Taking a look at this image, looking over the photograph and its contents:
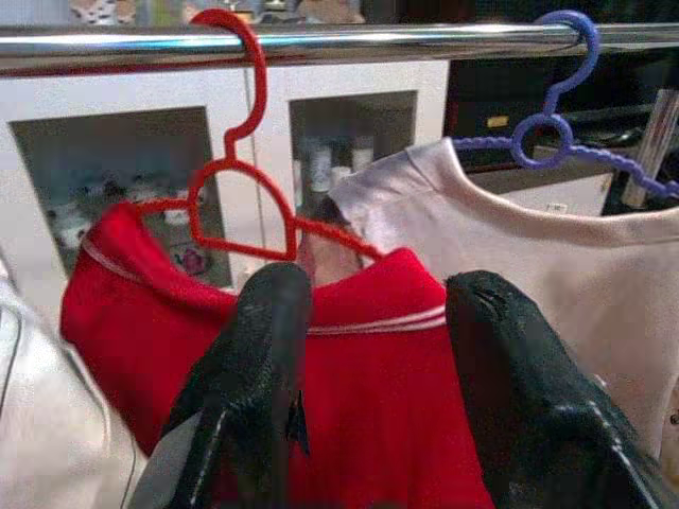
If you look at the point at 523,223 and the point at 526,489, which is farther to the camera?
the point at 523,223

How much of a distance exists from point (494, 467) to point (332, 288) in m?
0.16

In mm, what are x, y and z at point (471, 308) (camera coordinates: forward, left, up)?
(84, -25, -10)

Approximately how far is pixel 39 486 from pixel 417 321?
0.554 feet

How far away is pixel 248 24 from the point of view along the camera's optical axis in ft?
0.68

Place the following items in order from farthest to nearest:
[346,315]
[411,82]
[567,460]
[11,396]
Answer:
1. [411,82]
2. [346,315]
3. [11,396]
4. [567,460]

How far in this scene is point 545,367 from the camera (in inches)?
2.54

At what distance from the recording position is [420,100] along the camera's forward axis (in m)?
0.76

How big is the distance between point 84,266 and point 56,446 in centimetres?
17.2

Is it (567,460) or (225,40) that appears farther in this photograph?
(225,40)

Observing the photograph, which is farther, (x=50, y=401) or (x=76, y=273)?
(x=76, y=273)

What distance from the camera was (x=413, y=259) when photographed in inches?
8.75

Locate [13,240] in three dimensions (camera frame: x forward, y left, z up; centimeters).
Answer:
(57.4, 44.2, 1.8)

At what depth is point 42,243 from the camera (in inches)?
23.37

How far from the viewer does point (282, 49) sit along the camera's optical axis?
0.22 m

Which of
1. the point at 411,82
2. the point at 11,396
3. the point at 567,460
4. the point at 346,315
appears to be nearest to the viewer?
the point at 567,460

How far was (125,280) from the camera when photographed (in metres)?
0.29

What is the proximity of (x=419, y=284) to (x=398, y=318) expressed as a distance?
2.1cm

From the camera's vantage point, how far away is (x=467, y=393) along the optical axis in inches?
3.43

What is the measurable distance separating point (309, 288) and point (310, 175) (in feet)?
2.59

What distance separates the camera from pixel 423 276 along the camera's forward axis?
218mm

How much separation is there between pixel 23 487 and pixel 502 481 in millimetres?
171

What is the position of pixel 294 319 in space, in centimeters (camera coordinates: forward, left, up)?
(8.0, 0.9, -1.2)
